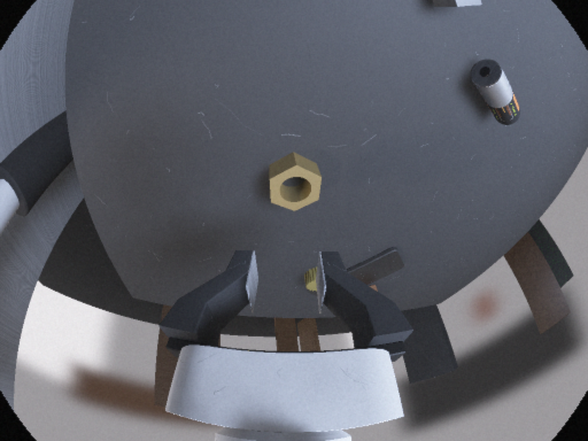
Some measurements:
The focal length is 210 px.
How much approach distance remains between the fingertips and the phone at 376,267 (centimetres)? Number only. 12.6
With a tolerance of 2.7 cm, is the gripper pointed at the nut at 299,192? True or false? true
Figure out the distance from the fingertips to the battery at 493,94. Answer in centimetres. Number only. 21.1
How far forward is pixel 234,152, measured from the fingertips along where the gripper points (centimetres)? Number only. 7.0
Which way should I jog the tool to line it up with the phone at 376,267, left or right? right
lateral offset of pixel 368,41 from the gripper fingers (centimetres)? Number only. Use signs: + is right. 5.3
